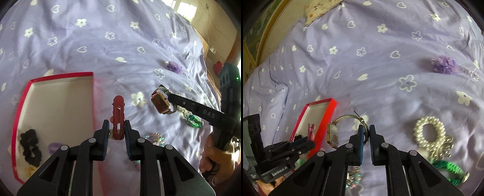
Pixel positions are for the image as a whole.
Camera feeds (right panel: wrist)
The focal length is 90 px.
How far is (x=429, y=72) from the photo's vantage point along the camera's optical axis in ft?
0.591

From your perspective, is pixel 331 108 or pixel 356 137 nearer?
pixel 356 137

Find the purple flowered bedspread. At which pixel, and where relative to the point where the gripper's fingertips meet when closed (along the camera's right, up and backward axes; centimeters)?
(363, 67), offset (-0.8, 16.3, -18.6)

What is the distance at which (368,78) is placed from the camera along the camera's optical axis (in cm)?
27.2

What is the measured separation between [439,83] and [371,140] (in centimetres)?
19.1

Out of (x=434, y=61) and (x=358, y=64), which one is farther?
(x=358, y=64)

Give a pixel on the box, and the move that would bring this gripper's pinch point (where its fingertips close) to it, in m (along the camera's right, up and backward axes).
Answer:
(327, 117), offset (-0.112, -0.006, -0.123)

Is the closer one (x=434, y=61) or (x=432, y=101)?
(x=432, y=101)

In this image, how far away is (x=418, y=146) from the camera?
123 mm

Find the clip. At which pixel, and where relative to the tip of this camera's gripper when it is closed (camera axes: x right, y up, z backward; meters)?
[311, 130], offset (-0.108, -0.017, -0.025)

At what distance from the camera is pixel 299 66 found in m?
0.420

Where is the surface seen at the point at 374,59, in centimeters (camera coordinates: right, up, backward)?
(3.3, 16.0, -31.3)

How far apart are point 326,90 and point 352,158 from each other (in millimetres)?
357

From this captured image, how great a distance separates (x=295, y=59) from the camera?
0.394 m

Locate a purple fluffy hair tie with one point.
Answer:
[444,64]

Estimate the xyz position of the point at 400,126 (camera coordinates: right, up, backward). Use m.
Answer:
(0.064, -0.042, -0.159)

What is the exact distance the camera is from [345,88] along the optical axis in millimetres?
299

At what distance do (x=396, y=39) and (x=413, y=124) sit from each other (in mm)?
323

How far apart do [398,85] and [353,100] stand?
123 millimetres

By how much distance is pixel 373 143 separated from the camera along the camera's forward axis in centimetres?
8.3

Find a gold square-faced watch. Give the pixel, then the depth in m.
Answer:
(333, 135), 0.122 m

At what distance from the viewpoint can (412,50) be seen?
25.1 centimetres

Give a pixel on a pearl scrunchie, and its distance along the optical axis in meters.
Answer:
(429, 131), 0.125 meters
